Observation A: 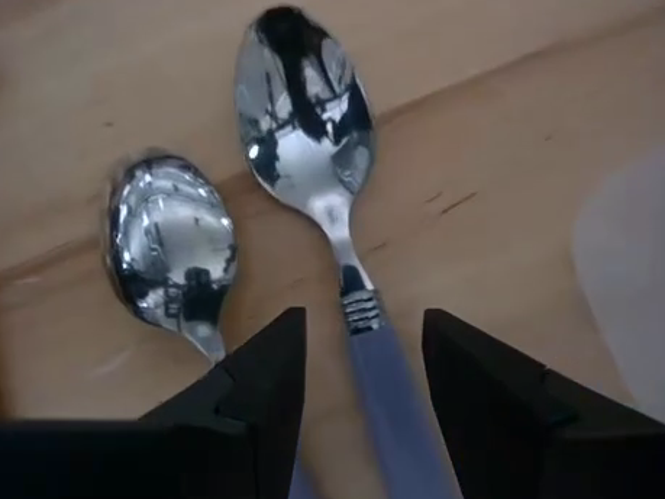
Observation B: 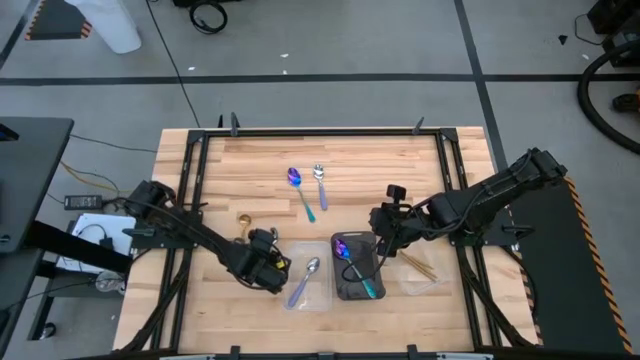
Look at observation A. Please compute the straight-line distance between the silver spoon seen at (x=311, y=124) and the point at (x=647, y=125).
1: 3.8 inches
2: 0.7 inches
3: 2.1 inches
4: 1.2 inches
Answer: 1
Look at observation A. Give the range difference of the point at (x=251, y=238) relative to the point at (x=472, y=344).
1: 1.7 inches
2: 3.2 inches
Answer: 1
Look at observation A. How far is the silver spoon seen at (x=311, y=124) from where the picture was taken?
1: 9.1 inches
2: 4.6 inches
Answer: 2
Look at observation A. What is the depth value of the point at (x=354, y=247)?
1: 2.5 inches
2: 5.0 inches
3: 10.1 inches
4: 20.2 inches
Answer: 2
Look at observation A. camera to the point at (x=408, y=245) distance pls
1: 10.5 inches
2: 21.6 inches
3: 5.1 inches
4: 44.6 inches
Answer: 3
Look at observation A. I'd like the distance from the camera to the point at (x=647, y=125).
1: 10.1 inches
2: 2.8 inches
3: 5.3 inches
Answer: 3
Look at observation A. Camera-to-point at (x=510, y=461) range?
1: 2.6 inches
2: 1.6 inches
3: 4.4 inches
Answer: 1
